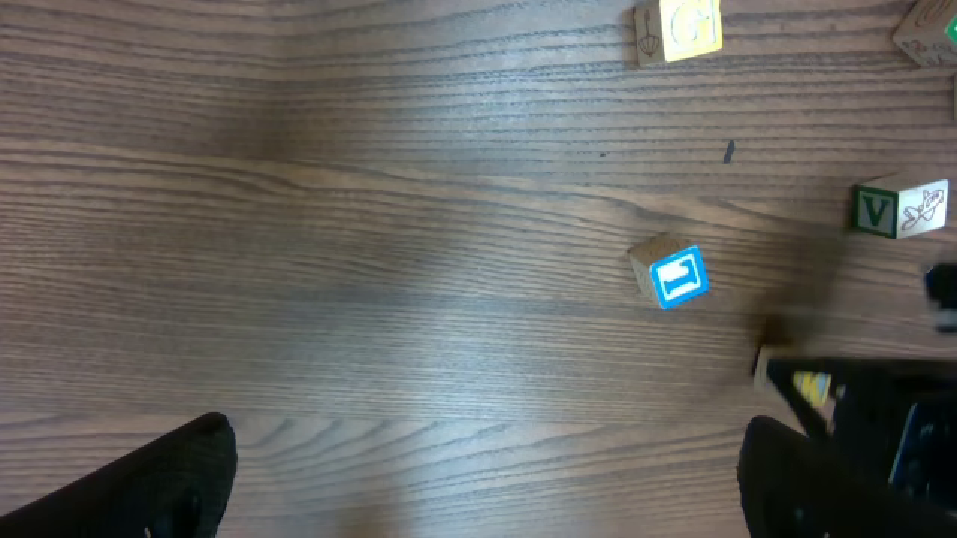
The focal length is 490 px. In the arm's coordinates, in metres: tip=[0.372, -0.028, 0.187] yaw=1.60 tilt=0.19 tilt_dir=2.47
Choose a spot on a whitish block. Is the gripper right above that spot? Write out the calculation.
Whitish block: pixel (679, 32)
Going straight down, the gripper lands at: (437, 225)
Gap right in the image: about 0.117 m
Gap up in the image: about 0.101 m
Image right, in the arm's axes = (cos(yaw), sin(yaw)) = (cos(1.60), sin(1.60)) = (-0.029, 1.000)
Image up, in the arm's axes = (-sin(yaw), cos(yaw)) = (-1.000, -0.029)
Move = gap right * image right + gap up * image up = 0.117 * (-0.029, 1.000) + 0.101 * (-1.000, -0.029) = (-0.104, 0.114) m
Target = tip + move = (0.372, -0.028) + (-0.104, 0.114) = (0.268, 0.086) m
Distance to move = sqrt((-0.104)^2 + 0.114^2) = 0.154 m
Lined up (within 0.02 m)? 0.154 >= 0.02, so no
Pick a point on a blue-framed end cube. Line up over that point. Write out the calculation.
Blue-framed end cube: pixel (679, 275)
Going straight down, the gripper lands at: (437, 225)
Gap right in the image: about 0.135 m
Gap up in the image: about -0.024 m
Image right, in the arm's axes = (cos(yaw), sin(yaw)) = (cos(1.60), sin(1.60)) = (-0.029, 1.000)
Image up, in the arm's axes = (-sin(yaw), cos(yaw)) = (-1.000, -0.029)
Move = gap right * image right + gap up * image up = 0.135 * (-0.029, 1.000) + (-0.024) * (-1.000, -0.029) = (0.020, 0.136) m
Target = tip + move = (0.372, -0.028) + (0.020, 0.136) = (0.392, 0.108) m
Distance to move = sqrt(0.020^2 + 0.136^2) = 0.137 m
Already lined up (within 0.02 m)? 0.137 >= 0.02, so no
